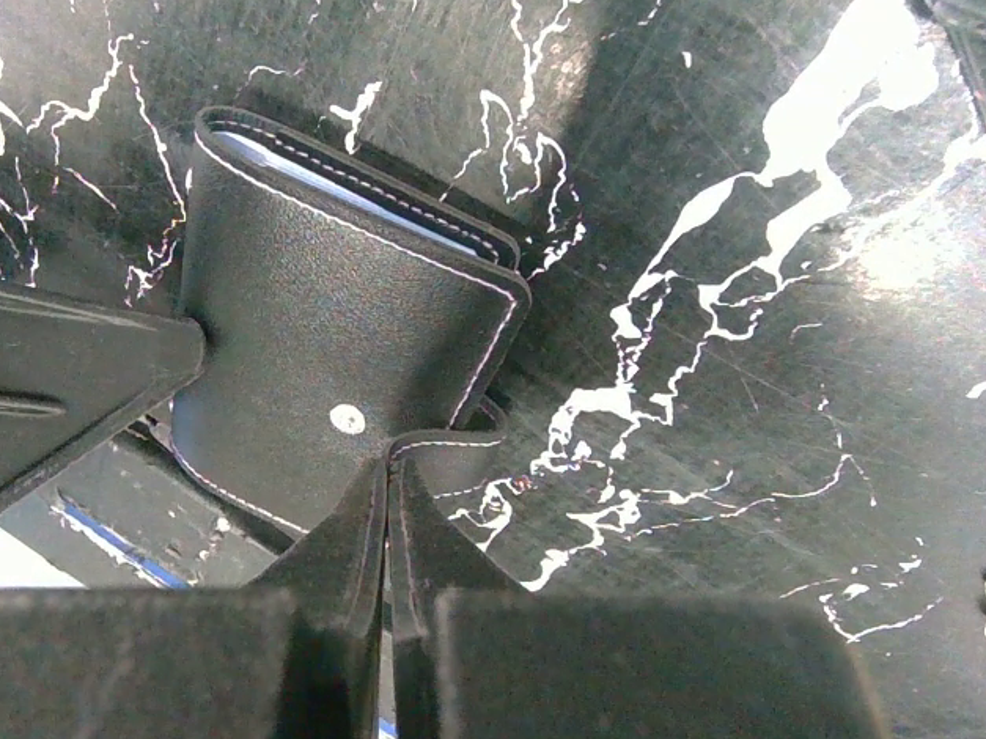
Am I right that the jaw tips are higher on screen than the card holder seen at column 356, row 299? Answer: Nope.
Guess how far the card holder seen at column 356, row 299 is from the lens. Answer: 5.5 inches.
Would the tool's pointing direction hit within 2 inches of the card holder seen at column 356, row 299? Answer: Yep.
